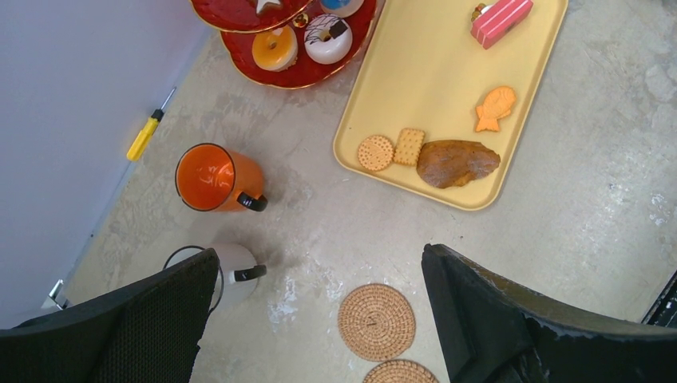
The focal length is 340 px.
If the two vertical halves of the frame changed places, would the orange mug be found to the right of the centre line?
yes
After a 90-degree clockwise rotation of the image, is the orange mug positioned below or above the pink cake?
above
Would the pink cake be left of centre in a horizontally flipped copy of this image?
yes
